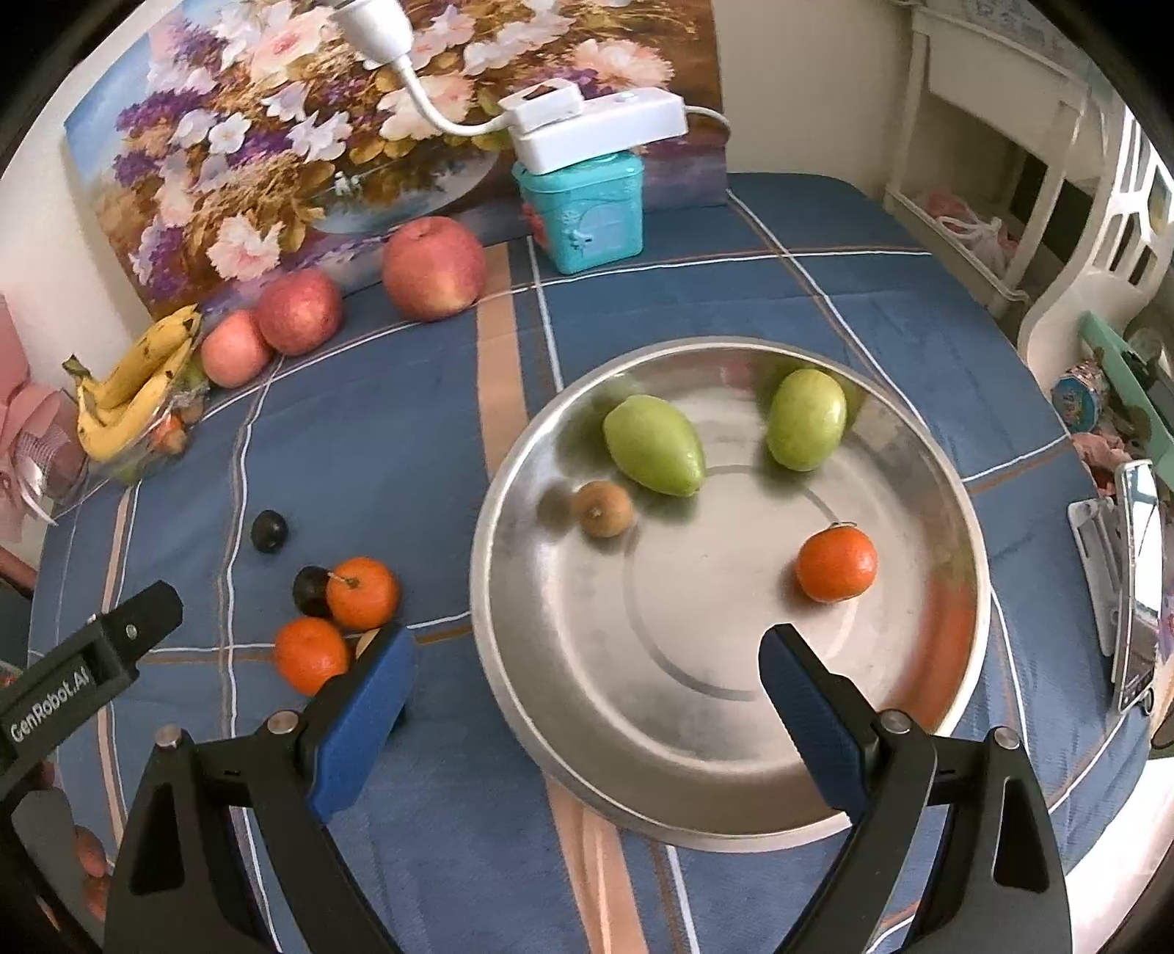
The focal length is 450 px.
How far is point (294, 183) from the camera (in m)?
0.235
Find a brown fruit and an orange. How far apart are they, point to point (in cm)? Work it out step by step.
Brown fruit: at (601, 505), depth ≈ 18.8 cm
Orange: at (312, 654), depth ≈ 16.7 cm
Offset in the image plane ≈ 14.5 cm
Depth offset = 18.8 - 16.7 = 2.1 cm
Distance = sqrt(offset in the image plane^2 + depth offset^2) = sqrt(14.5^2 + 2.1^2) = 14.7 cm
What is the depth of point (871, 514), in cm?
19.0
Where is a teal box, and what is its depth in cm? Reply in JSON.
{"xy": [585, 210], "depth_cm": 24.7}
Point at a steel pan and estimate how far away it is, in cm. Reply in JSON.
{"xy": [617, 650], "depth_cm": 18.2}
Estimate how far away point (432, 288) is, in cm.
25.7
